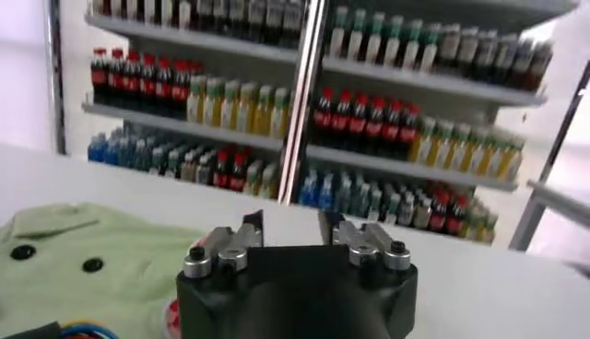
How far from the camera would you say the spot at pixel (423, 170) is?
1.24 m
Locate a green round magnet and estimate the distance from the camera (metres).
not found
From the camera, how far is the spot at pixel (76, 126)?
2.09 m
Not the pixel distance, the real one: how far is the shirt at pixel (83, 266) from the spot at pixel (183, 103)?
1.16 m
